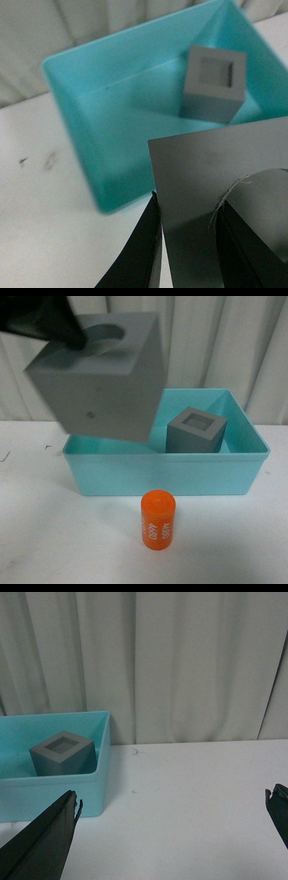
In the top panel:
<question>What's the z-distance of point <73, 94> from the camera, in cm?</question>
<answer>41.3</answer>
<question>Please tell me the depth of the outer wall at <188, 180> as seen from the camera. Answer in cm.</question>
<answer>9.1</answer>
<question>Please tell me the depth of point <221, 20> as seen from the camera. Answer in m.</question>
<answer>0.395</answer>
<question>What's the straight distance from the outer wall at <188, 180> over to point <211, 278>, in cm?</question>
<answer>3.8</answer>
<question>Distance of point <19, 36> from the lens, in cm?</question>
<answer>30.5</answer>
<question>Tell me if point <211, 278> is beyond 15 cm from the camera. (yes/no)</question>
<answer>no</answer>
